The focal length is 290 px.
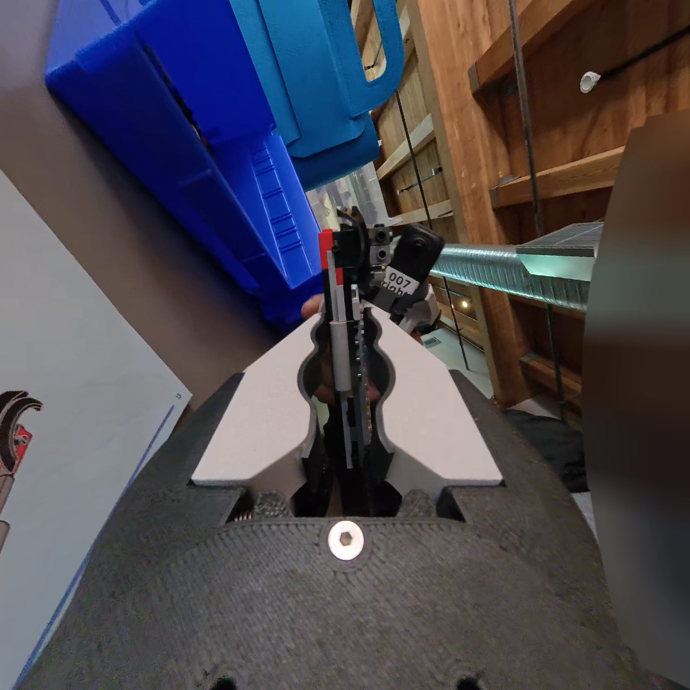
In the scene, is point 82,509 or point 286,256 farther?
point 286,256

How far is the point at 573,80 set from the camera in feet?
7.99

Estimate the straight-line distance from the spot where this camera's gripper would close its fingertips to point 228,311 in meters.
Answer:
0.15

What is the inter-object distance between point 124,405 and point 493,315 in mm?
4633

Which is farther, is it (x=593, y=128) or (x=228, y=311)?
(x=593, y=128)

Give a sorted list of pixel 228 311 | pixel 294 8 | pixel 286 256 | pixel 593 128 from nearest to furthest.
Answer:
1. pixel 228 311
2. pixel 286 256
3. pixel 294 8
4. pixel 593 128

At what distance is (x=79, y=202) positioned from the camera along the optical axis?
13.1 cm

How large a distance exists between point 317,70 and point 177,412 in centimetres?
53.8

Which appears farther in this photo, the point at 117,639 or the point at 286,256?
the point at 286,256

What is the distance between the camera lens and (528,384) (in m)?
4.59

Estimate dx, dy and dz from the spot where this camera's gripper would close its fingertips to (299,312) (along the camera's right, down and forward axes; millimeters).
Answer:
(-52, -21, 177)

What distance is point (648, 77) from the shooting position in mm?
1972

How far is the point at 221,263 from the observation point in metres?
0.26

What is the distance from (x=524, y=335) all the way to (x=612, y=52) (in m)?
3.04

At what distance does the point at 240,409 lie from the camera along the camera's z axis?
0.266 feet

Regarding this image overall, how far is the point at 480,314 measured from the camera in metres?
4.25

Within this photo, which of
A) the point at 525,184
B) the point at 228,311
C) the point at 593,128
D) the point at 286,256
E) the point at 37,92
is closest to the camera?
the point at 37,92

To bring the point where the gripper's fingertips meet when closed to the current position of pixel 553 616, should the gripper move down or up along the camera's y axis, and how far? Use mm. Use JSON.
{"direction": "down", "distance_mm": 56}

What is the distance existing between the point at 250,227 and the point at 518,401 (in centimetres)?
542.7

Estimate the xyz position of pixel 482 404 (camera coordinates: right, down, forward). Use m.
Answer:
(0.039, 0.017, 0.083)

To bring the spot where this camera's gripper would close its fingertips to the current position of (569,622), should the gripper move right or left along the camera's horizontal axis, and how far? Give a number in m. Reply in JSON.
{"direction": "right", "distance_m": 0.032}

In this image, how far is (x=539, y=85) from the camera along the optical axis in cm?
274.5

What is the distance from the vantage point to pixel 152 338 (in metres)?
0.14

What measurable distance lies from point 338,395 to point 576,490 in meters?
0.36

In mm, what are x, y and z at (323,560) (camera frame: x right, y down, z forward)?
(-4, 36, 48)

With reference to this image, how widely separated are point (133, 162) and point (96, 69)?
0.05m

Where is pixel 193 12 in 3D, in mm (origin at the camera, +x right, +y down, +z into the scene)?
(-159, -349, 303)
